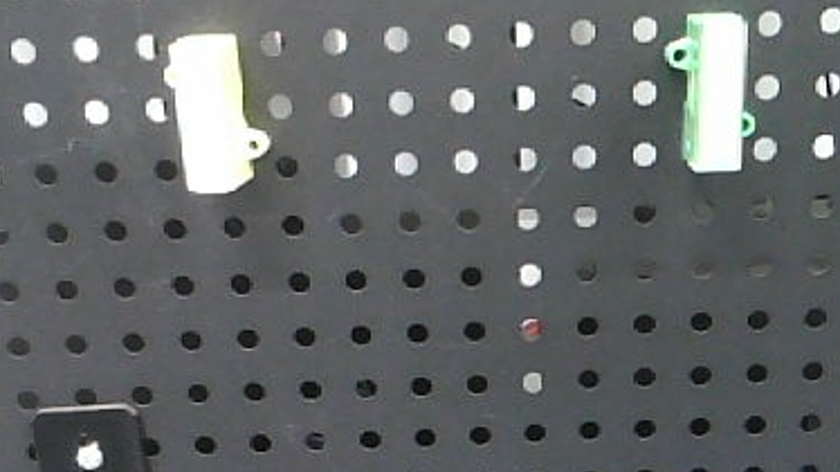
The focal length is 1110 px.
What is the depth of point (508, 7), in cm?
28.8
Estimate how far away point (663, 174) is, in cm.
30.3
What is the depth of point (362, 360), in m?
0.317
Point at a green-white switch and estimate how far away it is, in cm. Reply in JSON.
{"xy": [710, 52], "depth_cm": 27.6}
